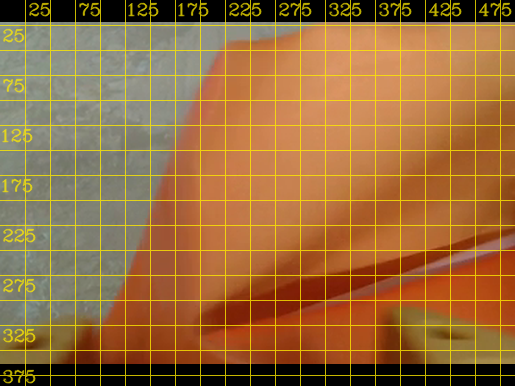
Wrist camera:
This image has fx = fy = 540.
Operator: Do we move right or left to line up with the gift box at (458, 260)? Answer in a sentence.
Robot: Aligning the TCP with the gift box at (458, 260) requires a shift to the right.
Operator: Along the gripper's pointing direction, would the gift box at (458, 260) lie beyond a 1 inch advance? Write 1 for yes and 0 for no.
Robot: 1
